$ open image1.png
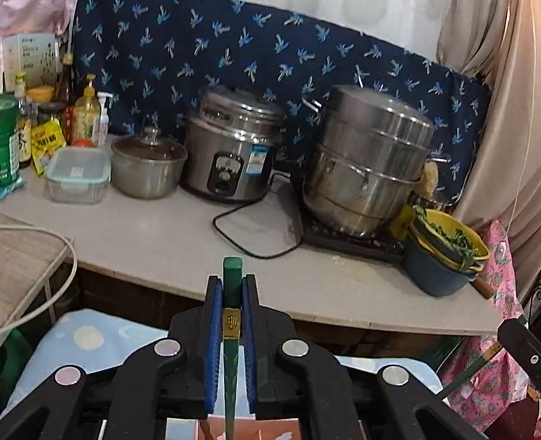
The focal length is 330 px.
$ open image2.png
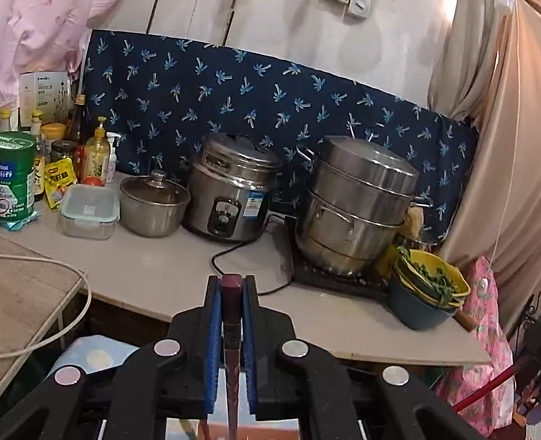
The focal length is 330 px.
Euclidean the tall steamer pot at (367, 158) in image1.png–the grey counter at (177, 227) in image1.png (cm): 43.0
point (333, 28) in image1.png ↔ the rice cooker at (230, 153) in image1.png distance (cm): 51.8
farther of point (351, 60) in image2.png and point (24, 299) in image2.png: point (351, 60) in image2.png
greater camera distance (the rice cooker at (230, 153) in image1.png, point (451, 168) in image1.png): point (451, 168) in image1.png
